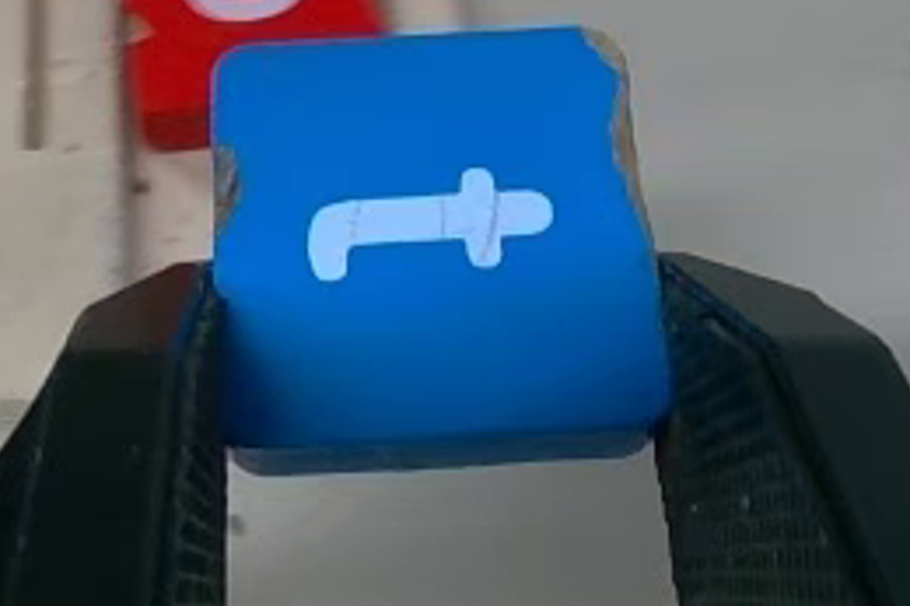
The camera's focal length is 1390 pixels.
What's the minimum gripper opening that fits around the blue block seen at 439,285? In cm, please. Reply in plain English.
Edge to edge, the blue block seen at 439,285 spans 3.0 cm.
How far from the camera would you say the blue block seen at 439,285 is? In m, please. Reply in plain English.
The camera is separated from the blue block seen at 439,285 by 0.093 m.
